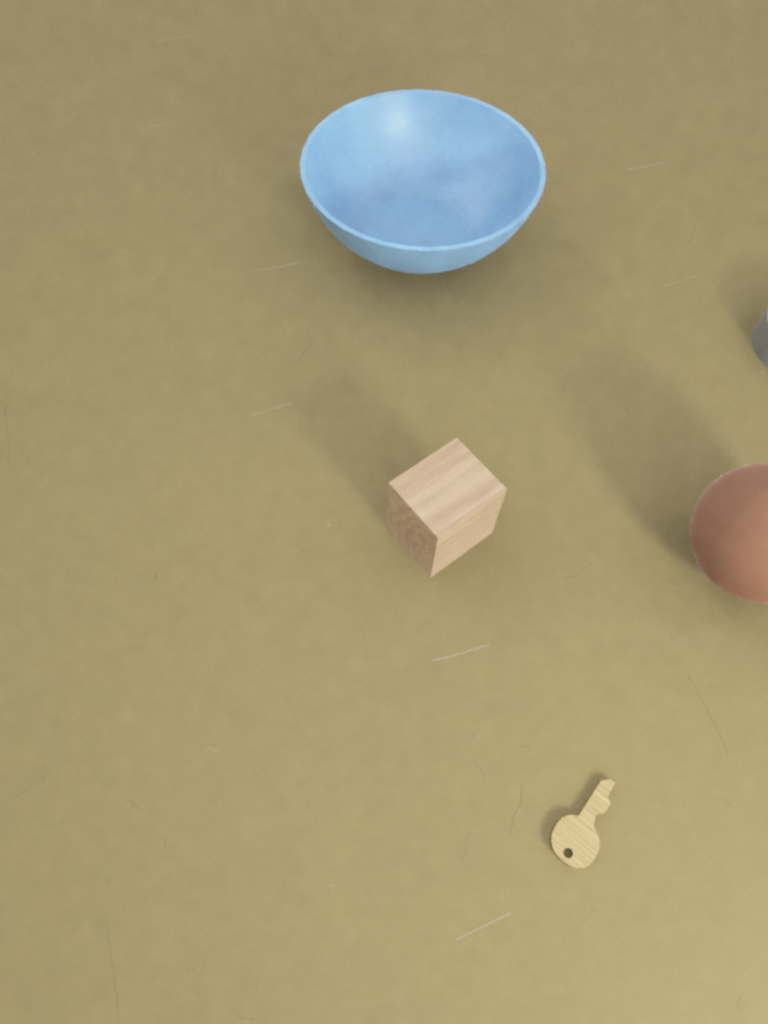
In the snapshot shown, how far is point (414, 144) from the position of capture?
478mm

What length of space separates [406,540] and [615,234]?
0.275 metres

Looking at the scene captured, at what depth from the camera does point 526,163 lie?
44.3 cm

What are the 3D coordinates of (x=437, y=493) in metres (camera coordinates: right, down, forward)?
(0.025, -0.009, 0.325)

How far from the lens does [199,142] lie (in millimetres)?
511

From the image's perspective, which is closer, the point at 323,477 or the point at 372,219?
the point at 323,477

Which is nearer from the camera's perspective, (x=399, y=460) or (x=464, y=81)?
(x=399, y=460)

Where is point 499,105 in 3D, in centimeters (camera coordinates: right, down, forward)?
(8.8, -31.0, 53.7)

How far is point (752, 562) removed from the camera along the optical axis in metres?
0.308

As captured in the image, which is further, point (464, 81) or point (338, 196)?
point (464, 81)

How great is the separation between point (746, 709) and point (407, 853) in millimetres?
169

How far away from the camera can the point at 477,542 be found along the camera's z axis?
36.3cm

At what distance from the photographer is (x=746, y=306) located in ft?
1.458

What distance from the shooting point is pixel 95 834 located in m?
0.298

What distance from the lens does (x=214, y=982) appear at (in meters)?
0.274

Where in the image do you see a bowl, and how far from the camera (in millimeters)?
[422,178], 484 millimeters

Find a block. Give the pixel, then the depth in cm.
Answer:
(443, 506), 32.1 cm

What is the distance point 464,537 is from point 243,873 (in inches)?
6.89

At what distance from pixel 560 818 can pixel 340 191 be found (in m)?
0.391
